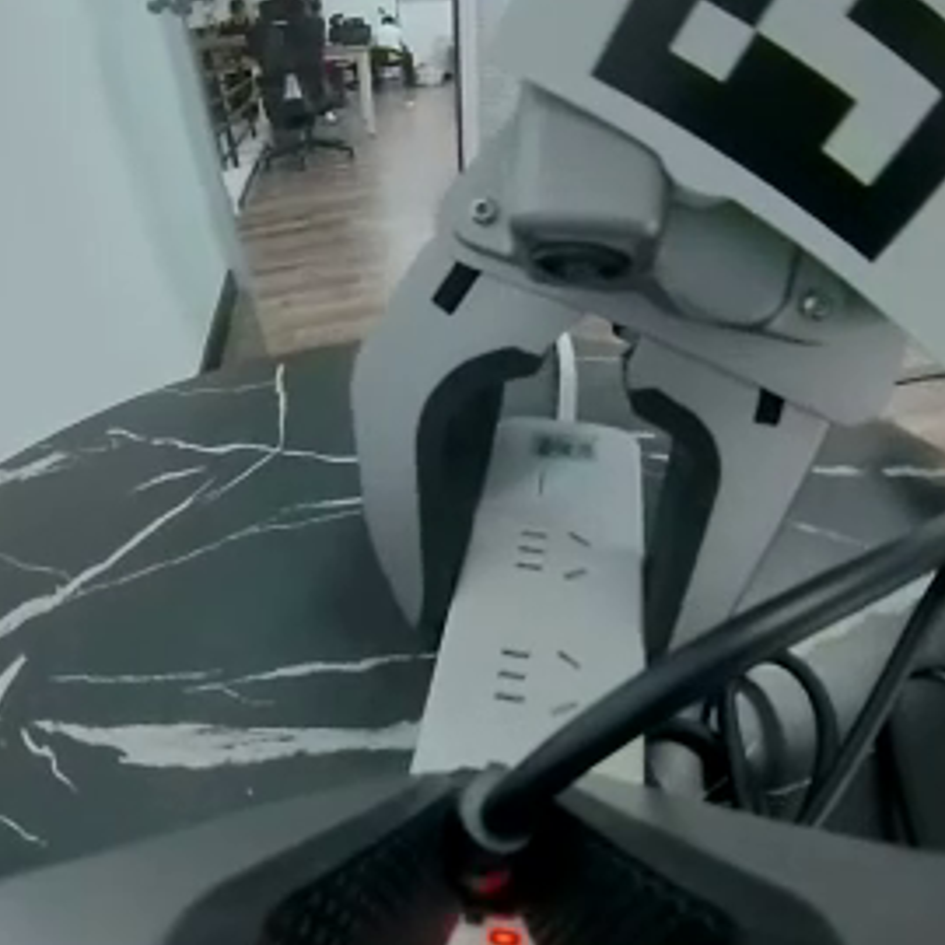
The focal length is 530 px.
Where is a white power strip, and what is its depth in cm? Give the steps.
Location: (547, 610)
Edge pixels: (461, 587), (641, 631)
Size in pixels = √((641 − 461)² + (631 − 587)²) = 185 px
Physical size ≈ 5.2 cm
Depth = focal length × physical size ÷ size in pixels = 530 × 5.2 ÷ 185 = 14.9 cm
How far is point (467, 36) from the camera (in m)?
1.417
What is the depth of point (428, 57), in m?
3.351
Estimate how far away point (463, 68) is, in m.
1.506
